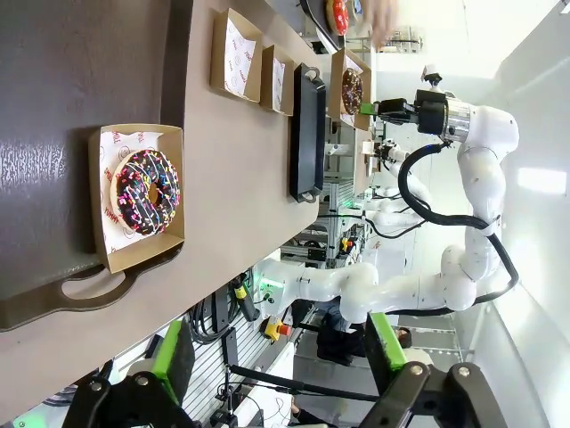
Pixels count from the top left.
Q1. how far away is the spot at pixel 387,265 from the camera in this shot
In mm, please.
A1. 3025 millimeters

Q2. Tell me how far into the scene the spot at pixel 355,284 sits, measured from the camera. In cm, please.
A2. 99.4 centimeters

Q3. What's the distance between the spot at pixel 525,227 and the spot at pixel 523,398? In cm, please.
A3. 161.2 centimeters

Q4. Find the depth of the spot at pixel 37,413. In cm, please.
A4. 28.3 centimeters

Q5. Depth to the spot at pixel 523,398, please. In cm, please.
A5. 176.3 centimeters

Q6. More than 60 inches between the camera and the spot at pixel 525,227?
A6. yes

